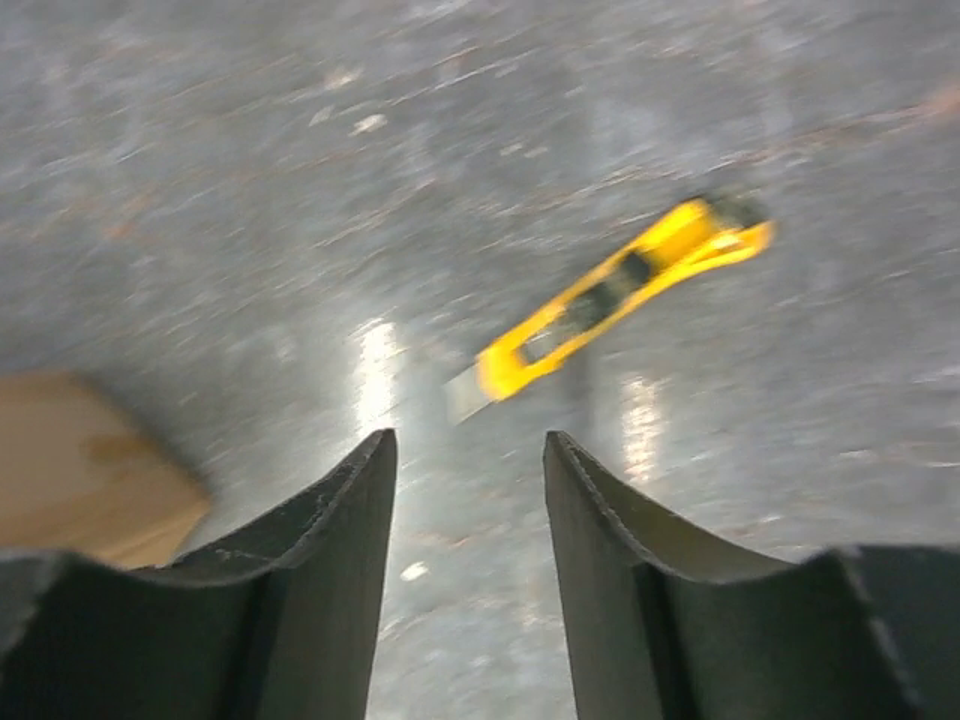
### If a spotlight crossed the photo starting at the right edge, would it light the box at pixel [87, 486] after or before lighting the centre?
After

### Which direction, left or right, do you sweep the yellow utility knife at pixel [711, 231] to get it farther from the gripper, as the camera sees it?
Right

